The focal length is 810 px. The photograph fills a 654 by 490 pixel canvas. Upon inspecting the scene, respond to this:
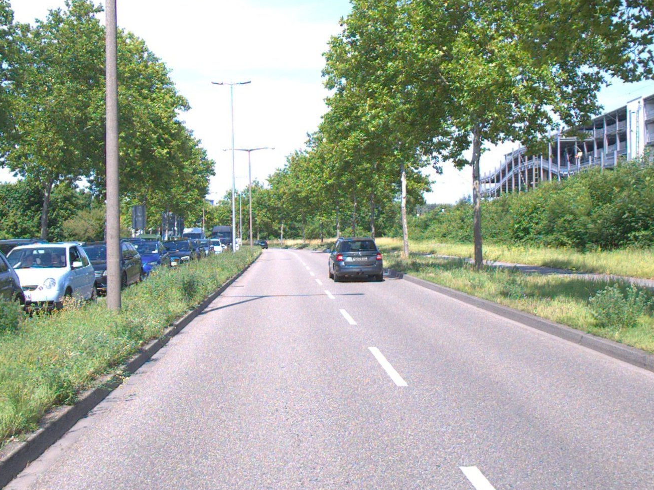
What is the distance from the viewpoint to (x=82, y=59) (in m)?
39.3

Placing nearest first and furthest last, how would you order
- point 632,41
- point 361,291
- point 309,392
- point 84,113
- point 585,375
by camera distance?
point 309,392, point 585,375, point 632,41, point 361,291, point 84,113

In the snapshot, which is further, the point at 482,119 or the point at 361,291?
the point at 482,119

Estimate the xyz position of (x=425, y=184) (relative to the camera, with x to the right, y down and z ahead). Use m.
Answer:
(6.85, -3.99, 56.67)

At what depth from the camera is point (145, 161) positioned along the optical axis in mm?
51869

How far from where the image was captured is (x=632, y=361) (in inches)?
385

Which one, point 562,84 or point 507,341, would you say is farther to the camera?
point 562,84

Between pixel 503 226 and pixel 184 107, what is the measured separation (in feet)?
82.2

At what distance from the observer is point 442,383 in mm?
8468

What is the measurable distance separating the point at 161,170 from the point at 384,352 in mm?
44770

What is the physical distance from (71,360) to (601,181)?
127 feet

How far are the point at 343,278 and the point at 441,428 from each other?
20.3 meters

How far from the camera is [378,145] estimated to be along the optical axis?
140ft

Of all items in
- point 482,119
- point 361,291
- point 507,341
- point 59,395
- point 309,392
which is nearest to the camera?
point 59,395

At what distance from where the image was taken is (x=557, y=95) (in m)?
25.1

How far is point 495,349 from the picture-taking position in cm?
1079

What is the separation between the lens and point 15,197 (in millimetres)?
61550

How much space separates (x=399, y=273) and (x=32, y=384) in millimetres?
23842

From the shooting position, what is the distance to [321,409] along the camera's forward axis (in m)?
7.16

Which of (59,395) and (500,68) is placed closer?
(59,395)

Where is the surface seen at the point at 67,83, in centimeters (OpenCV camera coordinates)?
(-1135, -674, 3498)

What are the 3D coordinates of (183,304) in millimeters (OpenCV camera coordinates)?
(-2686, 1067, 15132)

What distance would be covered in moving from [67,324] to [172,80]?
153ft
